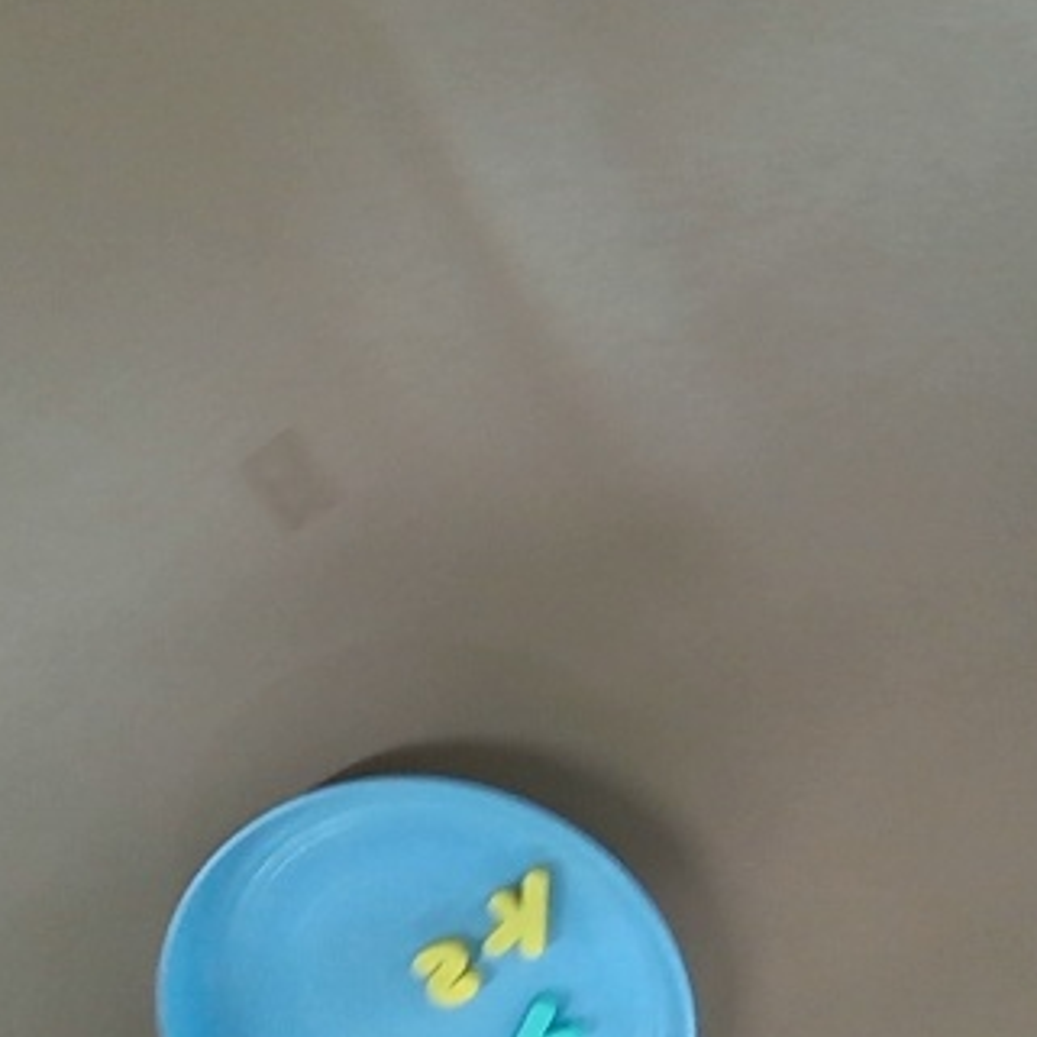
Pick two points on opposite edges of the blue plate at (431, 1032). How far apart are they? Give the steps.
Physical size ≈ 19.6 cm
Edge pixels: (159, 1019), (692, 1019)
Size in pixels = 692 - 159 = 533 px
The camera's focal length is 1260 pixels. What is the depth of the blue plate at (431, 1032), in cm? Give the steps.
Depth = focal length · physical size / size in pixels = 1260 · 19.6 / 533 = 46.3 cm
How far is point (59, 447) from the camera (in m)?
0.428
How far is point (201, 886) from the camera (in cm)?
44.5
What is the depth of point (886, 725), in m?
0.430
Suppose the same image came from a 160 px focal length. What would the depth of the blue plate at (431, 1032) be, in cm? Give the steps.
Depth = focal length · physical size / size in pixels = 160 · 19.6 / 533 = 5.9 cm
